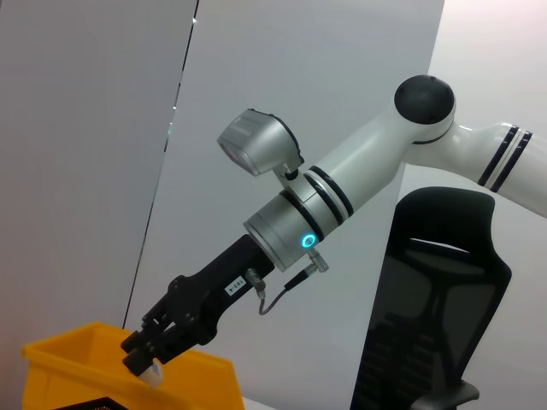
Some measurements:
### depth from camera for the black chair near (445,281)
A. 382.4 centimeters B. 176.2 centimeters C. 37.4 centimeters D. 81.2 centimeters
B.

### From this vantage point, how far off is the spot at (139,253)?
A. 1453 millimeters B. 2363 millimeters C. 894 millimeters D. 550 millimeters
C.

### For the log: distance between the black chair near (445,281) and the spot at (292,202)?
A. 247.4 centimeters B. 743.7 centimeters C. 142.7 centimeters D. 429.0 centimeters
C.

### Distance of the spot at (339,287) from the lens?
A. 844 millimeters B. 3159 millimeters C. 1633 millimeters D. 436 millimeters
A.

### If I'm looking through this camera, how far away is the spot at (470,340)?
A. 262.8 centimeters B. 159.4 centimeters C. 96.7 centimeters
B.

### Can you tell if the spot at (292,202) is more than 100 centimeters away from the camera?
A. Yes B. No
B.

